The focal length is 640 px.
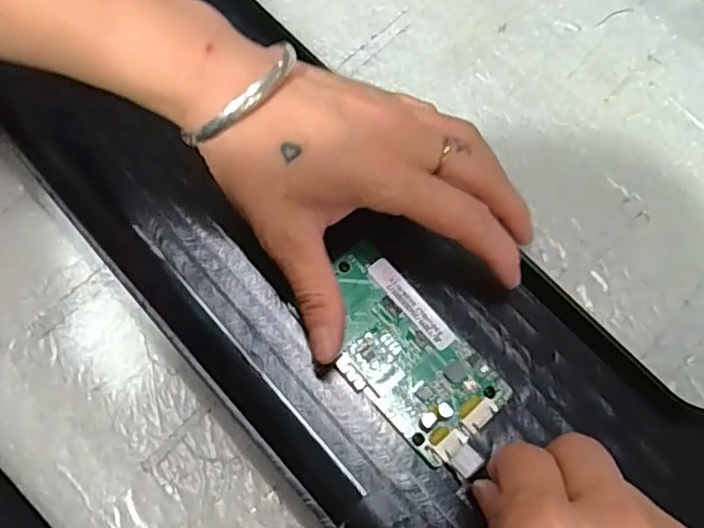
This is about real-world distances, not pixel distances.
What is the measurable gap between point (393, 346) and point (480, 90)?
14.8cm

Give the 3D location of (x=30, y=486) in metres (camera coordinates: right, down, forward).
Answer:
(-0.133, 0.092, 0.260)

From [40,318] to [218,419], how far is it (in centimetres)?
9.4

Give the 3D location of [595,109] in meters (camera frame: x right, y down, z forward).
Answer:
(0.126, -0.080, 0.334)

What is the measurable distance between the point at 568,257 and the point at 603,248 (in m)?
0.02

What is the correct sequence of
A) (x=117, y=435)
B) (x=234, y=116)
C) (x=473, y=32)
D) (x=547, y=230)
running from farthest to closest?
(x=473, y=32)
(x=547, y=230)
(x=117, y=435)
(x=234, y=116)

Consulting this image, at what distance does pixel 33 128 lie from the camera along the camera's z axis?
30.0 centimetres

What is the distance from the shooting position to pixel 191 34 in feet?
0.78

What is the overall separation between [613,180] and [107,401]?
260mm

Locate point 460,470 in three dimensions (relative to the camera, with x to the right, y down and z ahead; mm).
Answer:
(43, 82, 255)

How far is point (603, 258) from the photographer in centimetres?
30.5

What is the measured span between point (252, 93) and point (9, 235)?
14.8 centimetres

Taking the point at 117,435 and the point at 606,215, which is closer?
the point at 117,435

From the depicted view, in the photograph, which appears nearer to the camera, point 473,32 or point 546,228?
point 546,228

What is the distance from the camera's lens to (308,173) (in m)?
0.24

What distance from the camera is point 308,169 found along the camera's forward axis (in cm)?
24.4

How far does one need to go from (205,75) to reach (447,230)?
110 mm

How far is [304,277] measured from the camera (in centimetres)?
25.5

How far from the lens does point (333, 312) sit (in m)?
0.26

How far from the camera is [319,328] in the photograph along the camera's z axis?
0.26m

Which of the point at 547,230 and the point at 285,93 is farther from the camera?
the point at 547,230

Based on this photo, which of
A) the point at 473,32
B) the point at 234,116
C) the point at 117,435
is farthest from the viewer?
the point at 473,32

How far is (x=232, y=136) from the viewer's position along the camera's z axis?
240 millimetres
